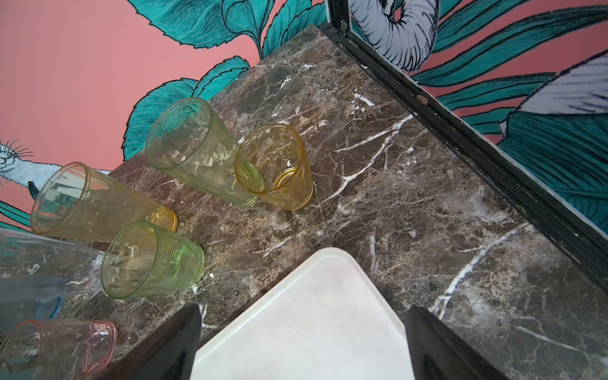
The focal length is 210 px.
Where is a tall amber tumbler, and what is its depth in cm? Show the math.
Pixel: (85, 206)
Edge pixels: (101, 241), (108, 175)
Size in pixels = sqrt((108 - 101)^2 + (241 - 175)^2) = 66 px
Actual size: about 7.9 cm
Depth = focal length * actual size / size in pixels = 210 * 7.9 / 66 = 25.1 cm
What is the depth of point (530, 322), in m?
0.197
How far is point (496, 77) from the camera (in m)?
0.251
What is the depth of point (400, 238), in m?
0.253
